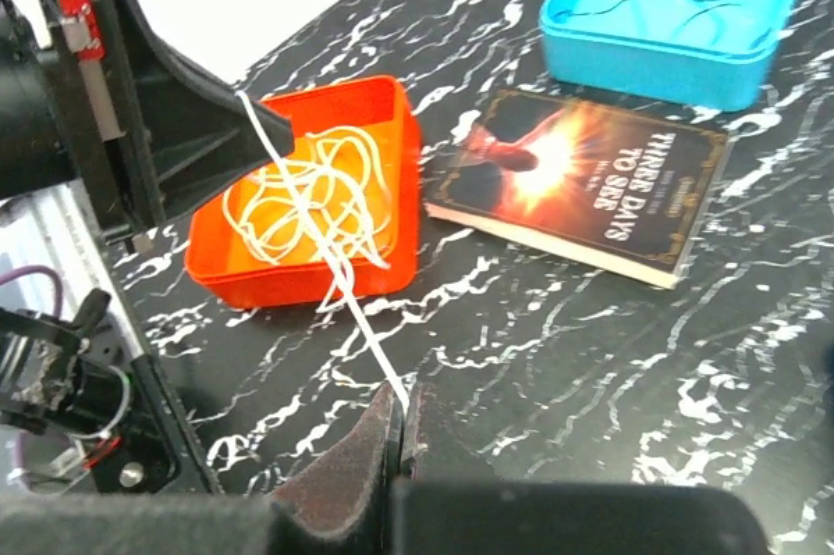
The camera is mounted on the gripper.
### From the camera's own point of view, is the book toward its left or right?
Right.

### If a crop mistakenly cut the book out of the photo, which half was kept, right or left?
Left.

